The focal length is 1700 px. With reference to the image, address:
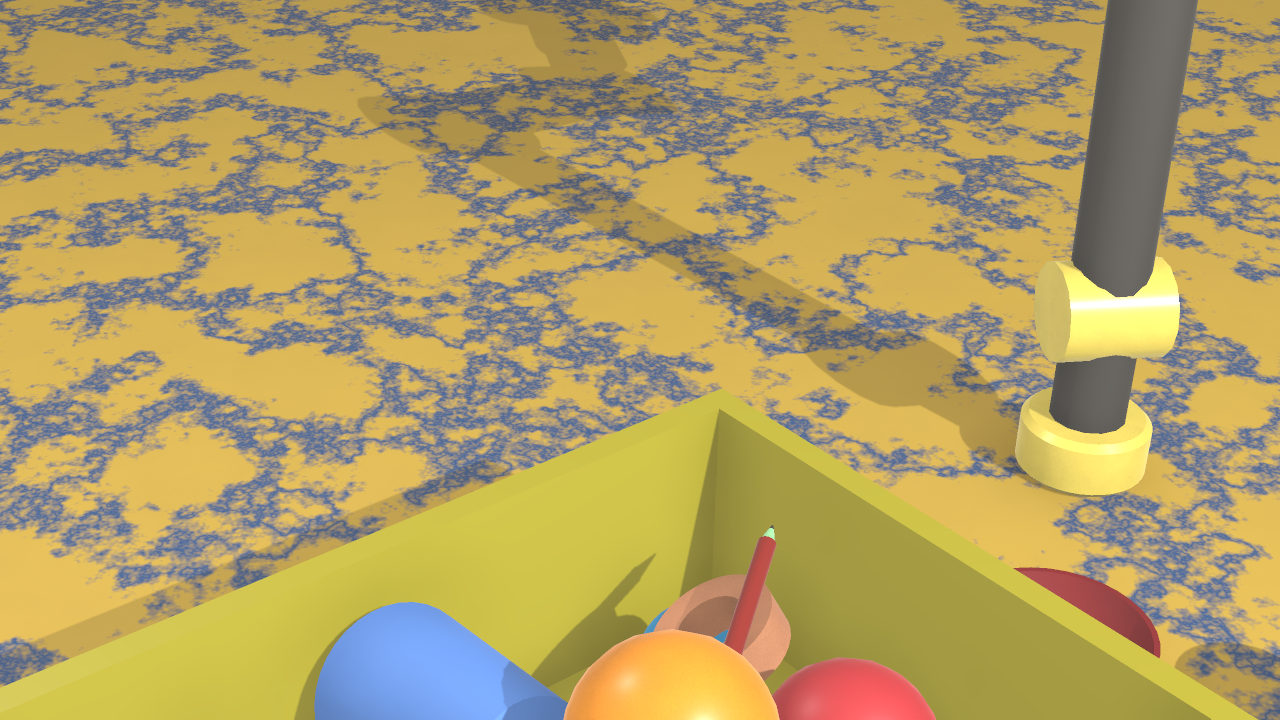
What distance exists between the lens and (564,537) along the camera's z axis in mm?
770

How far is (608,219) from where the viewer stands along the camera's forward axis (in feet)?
4.150

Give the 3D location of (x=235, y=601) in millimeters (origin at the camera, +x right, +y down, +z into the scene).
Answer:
(-160, 96, 672)

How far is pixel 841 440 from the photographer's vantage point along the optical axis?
1004 millimetres

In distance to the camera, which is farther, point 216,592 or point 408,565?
point 216,592

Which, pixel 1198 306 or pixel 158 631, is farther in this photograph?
pixel 1198 306

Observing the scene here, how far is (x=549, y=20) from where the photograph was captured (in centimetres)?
165.8

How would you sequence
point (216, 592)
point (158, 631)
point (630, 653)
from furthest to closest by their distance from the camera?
point (216, 592) > point (158, 631) > point (630, 653)

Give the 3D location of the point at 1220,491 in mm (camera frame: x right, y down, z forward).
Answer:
(329, 75, 962)

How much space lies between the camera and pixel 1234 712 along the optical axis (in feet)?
2.044

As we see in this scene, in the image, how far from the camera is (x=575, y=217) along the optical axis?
1.267 metres

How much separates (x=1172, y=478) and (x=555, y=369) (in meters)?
0.377

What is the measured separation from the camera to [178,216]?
125.9 cm

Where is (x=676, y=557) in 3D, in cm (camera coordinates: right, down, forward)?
(1.8, 9.6, 82.8)

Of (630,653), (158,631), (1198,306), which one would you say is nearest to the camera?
(630,653)

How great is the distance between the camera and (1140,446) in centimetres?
94.5

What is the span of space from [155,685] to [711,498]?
287mm

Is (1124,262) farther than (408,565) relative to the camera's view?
Yes

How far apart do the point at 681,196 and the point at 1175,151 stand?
1.378 ft

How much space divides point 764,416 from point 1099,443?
24.3 centimetres

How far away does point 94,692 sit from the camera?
637 millimetres

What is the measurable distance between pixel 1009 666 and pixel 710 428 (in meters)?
0.185

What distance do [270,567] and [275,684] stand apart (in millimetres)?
201
